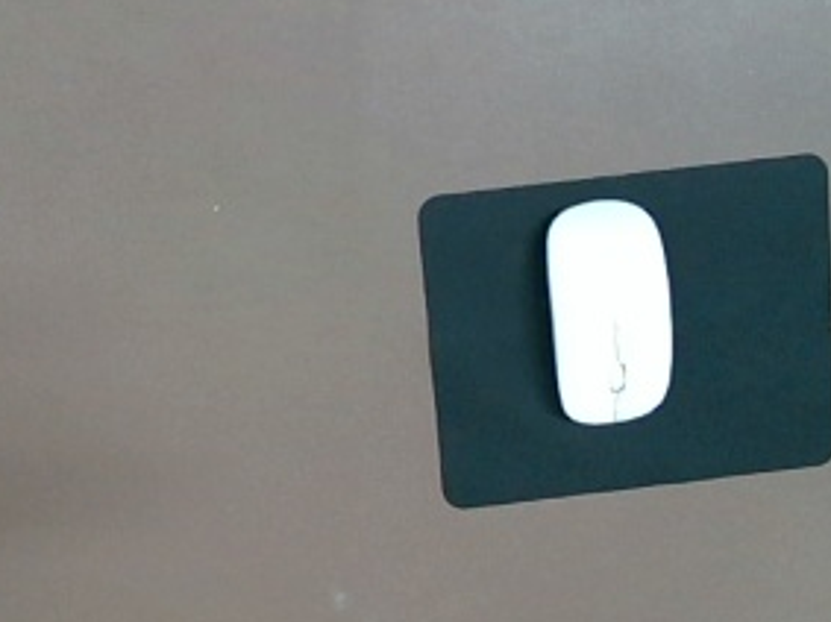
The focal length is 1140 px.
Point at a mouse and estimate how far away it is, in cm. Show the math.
Pixel: (609, 280)
Endpoints: (601, 199), (618, 422)
Size in the image = sqrt((618 - 601)**2 + (422 - 199)**2) = 224 px
Actual size ~ 11.2 cm
Distance = focal length * actual size / size in the image = 1140 * 11.2 / 224 = 57.0 cm
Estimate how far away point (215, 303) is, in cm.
56.7
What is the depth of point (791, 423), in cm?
58.5
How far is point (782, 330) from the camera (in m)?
0.577
